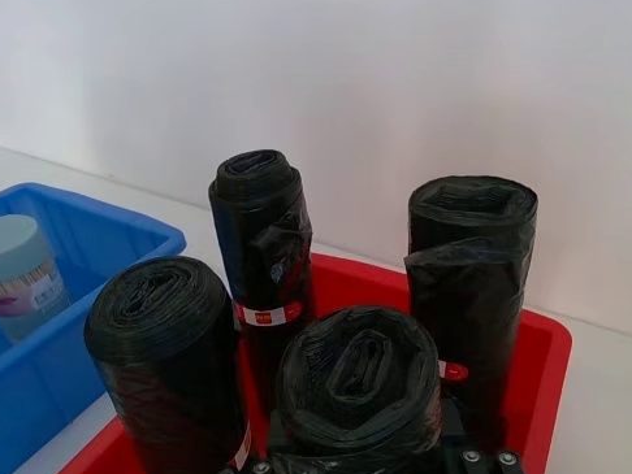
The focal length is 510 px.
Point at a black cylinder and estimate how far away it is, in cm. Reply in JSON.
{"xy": [161, 338], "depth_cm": 13.9}
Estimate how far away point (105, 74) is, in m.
0.472
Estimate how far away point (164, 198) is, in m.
0.529
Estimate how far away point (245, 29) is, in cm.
37.5
